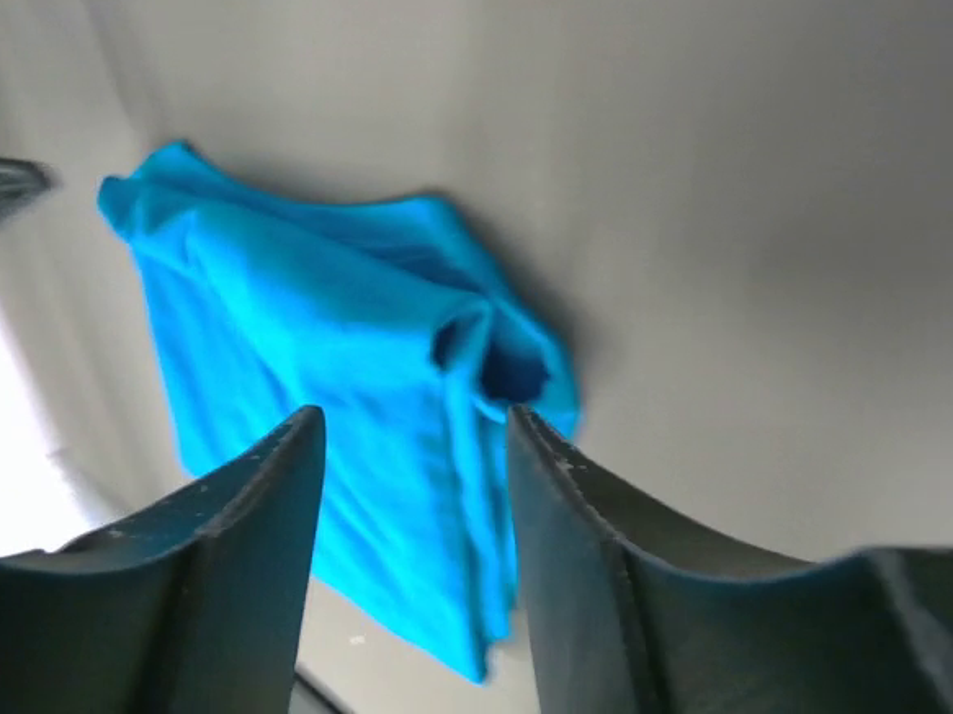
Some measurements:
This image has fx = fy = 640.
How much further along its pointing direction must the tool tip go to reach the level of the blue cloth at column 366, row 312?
about 2.1 inches
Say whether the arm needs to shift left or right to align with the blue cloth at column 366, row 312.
left
